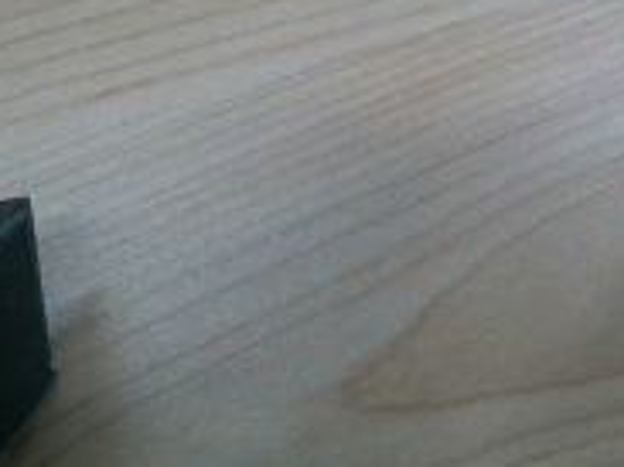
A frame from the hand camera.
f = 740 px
Q: Give me the depth of pixel (42, 5). In mm, please. Roughly is fine. Answer in a sentence.
A: Pixel (42, 5) sits 124 mm from the camera.
Q: Of pixel (158, 42) and pixel (380, 335), which has the smaller depth? Answer in a sentence.
A: When pixel (158, 42) and pixel (380, 335) are compared by distance to the camera, the closer is pixel (380, 335).
Q: Report the depth value at pixel (598, 209). In mm, please. Roughly is fine. Answer in a sentence.
A: The depth of pixel (598, 209) is 106 mm.
Q: How far is it from pixel (199, 247) over to pixel (380, 335) (mm)? Roughly is fine. Answer in a sentence.
A: Measured in 3D, the distance from pixel (199, 247) to pixel (380, 335) is 28 mm.
Q: How far off is pixel (199, 247) from whoever took this picture (mm)? Roughly is fine. Answer in a sentence.
A: The distance between the lens and pixel (199, 247) is 106 mm.
Q: Could you estimate how far pixel (322, 175) is from the camera (mm)? Roughly is fine. Answer in a sentence.
A: The camera's distance to pixel (322, 175) comes out to 110 mm.
